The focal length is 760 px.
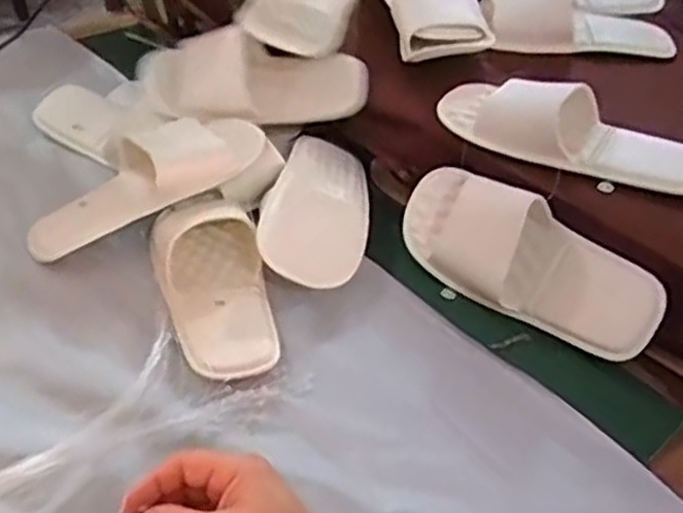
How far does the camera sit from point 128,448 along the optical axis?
1.792 feet

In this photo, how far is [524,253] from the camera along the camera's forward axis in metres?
0.67

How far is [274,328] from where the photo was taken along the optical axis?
2.098 feet

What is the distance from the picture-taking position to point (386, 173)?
787mm

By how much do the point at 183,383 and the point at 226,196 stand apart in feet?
0.69

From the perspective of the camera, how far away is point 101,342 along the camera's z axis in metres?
0.62

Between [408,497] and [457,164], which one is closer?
[408,497]

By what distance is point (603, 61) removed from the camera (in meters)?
0.87

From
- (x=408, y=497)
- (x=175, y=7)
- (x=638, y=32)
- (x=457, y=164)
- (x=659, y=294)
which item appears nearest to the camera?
(x=408, y=497)

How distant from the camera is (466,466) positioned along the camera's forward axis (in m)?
0.57

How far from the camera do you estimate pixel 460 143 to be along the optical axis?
28.17 inches

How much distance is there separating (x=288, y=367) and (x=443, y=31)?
0.40m

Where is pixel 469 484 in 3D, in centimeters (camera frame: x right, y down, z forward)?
(9.3, 16.6, 55.8)

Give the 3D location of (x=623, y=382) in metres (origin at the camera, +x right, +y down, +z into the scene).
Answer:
(0.235, 0.105, 0.637)

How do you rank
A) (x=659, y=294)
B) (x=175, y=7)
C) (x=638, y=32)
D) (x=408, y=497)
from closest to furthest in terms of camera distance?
(x=408, y=497) < (x=659, y=294) < (x=638, y=32) < (x=175, y=7)

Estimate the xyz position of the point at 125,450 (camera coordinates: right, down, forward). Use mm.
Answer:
(-156, 140, 545)

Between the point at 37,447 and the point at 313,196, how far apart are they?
0.32 m

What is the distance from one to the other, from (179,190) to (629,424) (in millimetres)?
429

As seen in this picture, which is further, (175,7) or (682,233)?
(175,7)

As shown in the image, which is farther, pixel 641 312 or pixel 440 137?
pixel 440 137

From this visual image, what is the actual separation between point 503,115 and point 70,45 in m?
0.59

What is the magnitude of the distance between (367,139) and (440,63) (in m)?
0.12

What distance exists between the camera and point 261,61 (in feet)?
2.58
